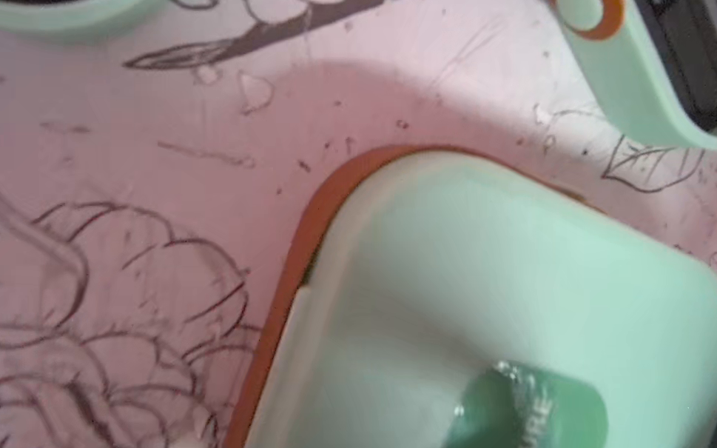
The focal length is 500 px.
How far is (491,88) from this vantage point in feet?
0.376

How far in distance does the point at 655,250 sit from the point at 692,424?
0.045 metres

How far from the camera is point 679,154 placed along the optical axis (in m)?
0.137

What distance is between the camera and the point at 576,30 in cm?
11.3

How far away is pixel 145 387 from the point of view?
0.101 meters

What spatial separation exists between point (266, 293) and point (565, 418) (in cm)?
6.6

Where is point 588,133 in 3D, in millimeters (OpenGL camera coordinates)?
(59, 22, -126)

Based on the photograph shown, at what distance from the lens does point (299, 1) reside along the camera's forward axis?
0.098 metres

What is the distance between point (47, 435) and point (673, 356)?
0.434ft

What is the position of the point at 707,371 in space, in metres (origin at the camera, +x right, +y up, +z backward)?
(0.084, -0.033, -0.119)

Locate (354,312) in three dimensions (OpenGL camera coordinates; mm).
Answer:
(-1, -14, -85)

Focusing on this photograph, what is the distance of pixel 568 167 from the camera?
12.5 cm

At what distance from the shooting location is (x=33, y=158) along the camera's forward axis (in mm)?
89

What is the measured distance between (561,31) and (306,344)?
0.092m

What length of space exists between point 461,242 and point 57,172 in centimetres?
7.3

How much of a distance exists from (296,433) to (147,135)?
0.057 metres

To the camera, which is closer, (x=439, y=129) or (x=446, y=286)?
(x=446, y=286)

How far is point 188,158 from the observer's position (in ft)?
0.317

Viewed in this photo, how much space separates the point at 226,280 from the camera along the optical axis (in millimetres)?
103
